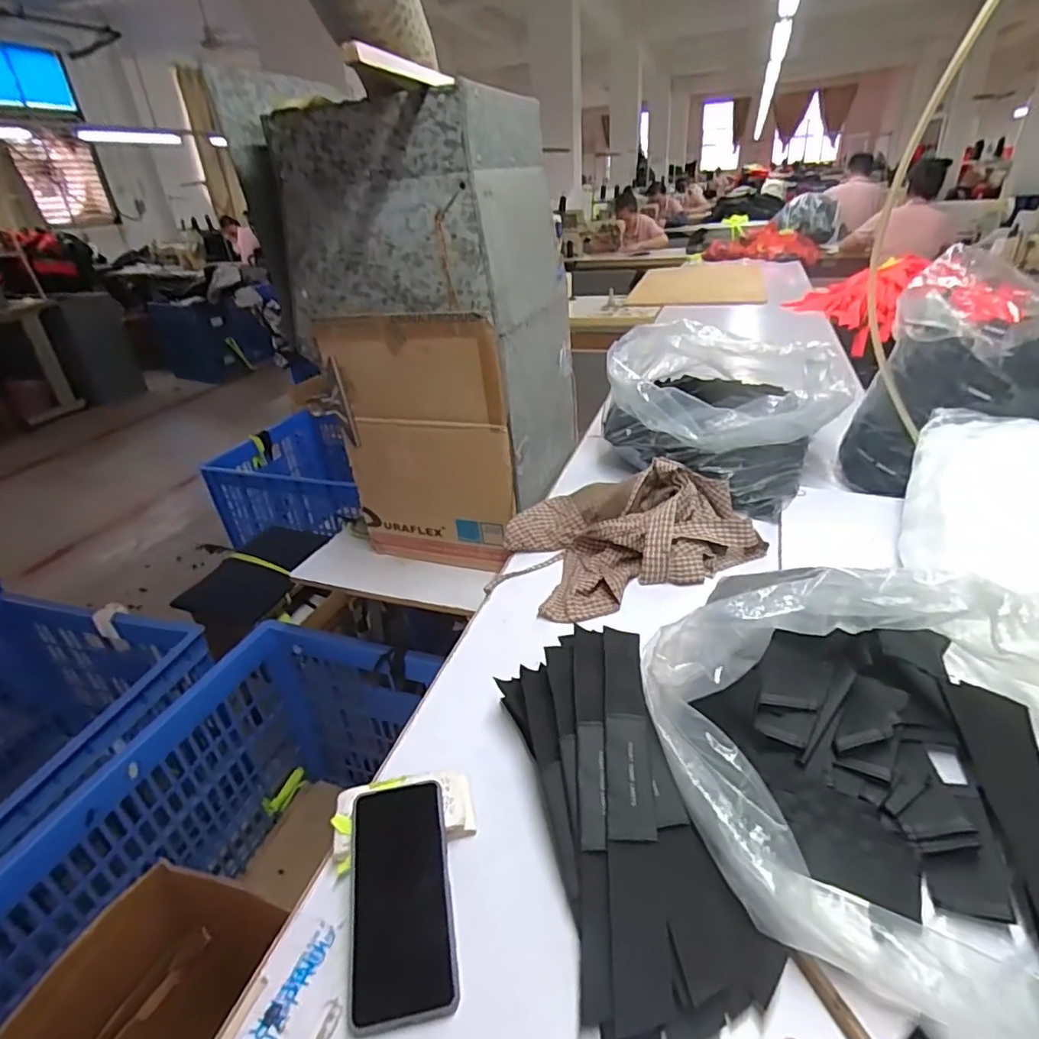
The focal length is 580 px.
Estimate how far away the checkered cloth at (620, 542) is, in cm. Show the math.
Edges: (537, 615), (761, 536)
True span: about 35.6 cm
Span in pixels = sqrt((761 - 537)^2 + (615 - 536)^2) = 238 px
Depth = focal length * true span / span in pixels = 580 * 35.6 / 238 = 86.8 cm
